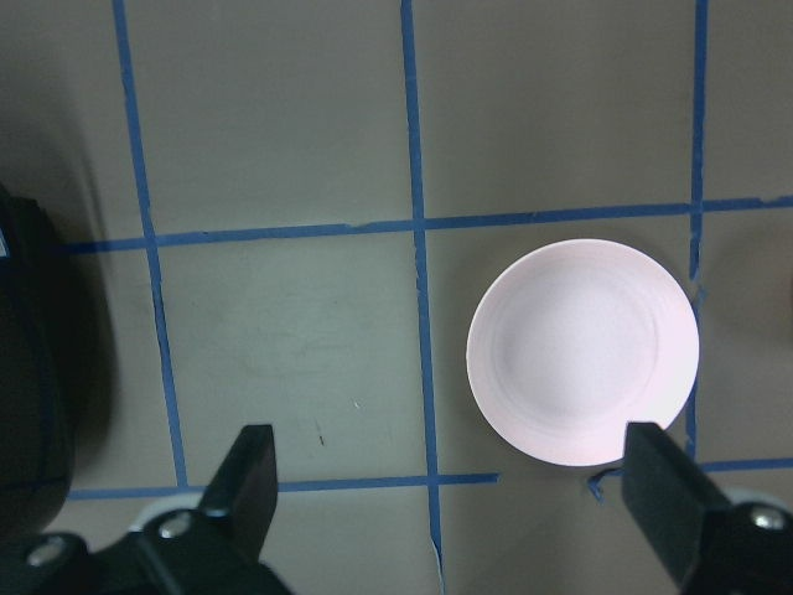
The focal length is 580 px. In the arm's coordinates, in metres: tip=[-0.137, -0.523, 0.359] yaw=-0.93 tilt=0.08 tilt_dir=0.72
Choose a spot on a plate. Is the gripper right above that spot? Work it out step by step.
Plate: at (582, 347)
Where the gripper would land: (431, 286)
Error right in the picture: about 0.134 m
Error up in the picture: about -0.056 m
Picture right, in the arm's axes = (cos(yaw), sin(yaw)) = (cos(-0.93), sin(-0.93)) = (0.598, -0.802)
Picture up, in the arm's axes = (-sin(yaw), cos(yaw)) = (0.802, 0.598)
Move = error right * picture right + error up * picture up = 0.134 * (0.598, -0.802) + (-0.056) * (0.802, 0.598) = (0.035, -0.141) m
New position = tip + move = (-0.137, -0.523) + (0.035, -0.141) = (-0.102, -0.664) m
Distance to move = sqrt(0.035^2 + (-0.141)^2) = 0.145 m
Lined up (within 0.02 m)? 0.145 >= 0.02, so no
